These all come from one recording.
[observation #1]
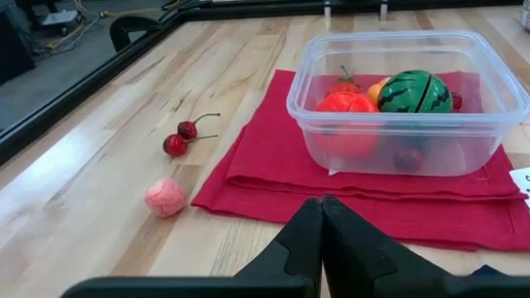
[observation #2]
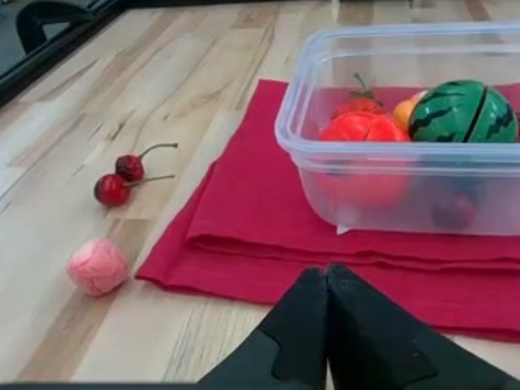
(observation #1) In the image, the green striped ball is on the right.
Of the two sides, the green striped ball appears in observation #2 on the right.
